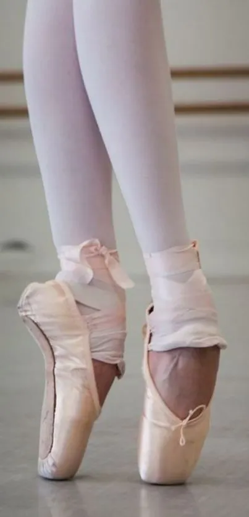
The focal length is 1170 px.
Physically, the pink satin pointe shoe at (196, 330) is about 0.8 feet in length.
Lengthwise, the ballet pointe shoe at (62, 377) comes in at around 0.7 feet.
